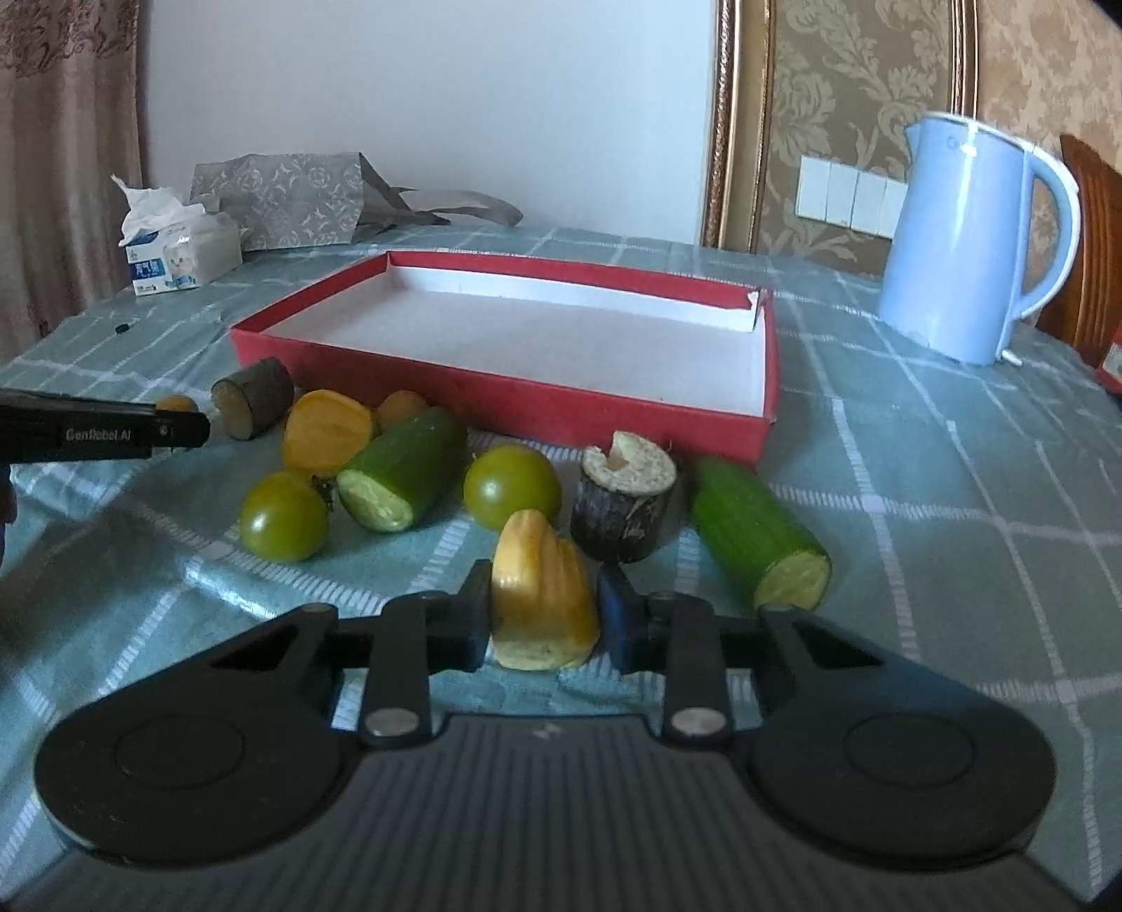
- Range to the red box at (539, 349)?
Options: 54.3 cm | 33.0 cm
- 33.0 cm
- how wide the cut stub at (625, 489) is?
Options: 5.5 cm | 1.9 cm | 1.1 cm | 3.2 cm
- 3.2 cm
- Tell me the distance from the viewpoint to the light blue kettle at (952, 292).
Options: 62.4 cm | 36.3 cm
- 36.3 cm
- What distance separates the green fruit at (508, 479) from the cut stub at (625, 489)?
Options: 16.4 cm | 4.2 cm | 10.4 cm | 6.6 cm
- 4.2 cm
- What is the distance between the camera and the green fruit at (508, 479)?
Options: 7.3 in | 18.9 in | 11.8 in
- 7.3 in
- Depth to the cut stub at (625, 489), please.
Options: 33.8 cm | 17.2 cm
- 17.2 cm
